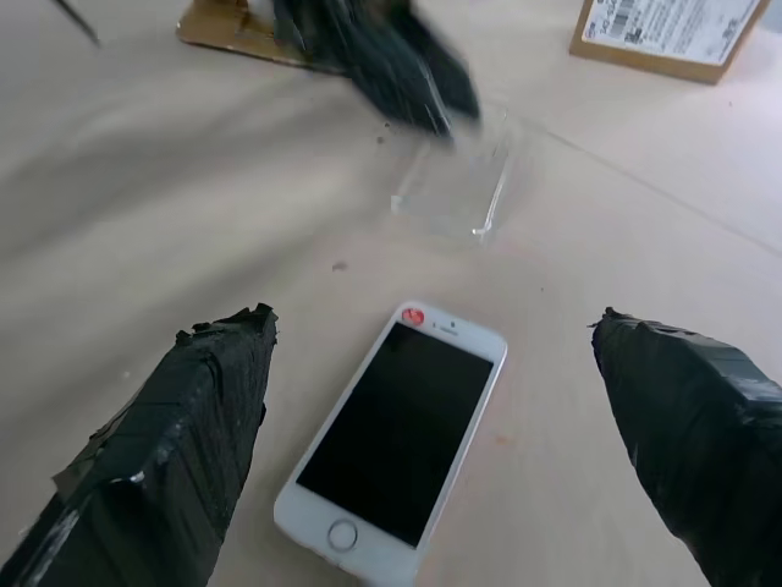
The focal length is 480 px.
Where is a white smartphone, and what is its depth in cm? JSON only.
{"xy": [362, 500], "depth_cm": 17.4}
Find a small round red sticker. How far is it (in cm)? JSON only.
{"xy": [411, 314], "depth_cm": 23.3}
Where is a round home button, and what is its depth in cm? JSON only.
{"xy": [343, 535], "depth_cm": 16.7}
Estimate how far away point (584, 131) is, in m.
0.367
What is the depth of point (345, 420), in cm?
19.4
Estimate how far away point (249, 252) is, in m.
0.265
